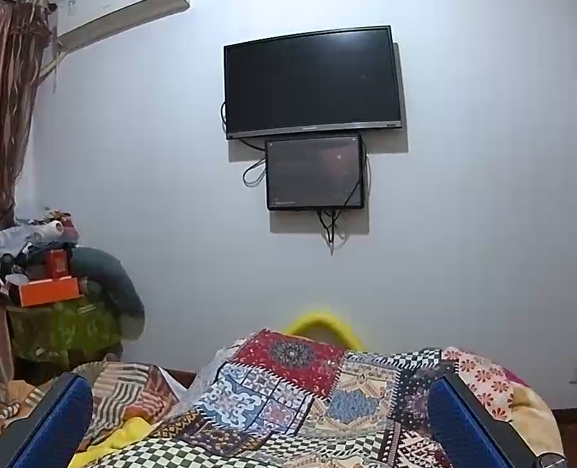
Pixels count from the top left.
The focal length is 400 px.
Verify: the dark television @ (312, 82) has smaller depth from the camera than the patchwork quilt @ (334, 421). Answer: no
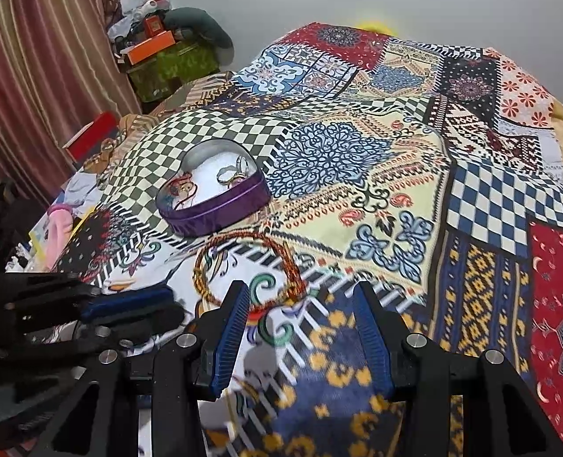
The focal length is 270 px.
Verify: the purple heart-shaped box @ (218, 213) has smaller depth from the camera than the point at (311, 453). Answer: no
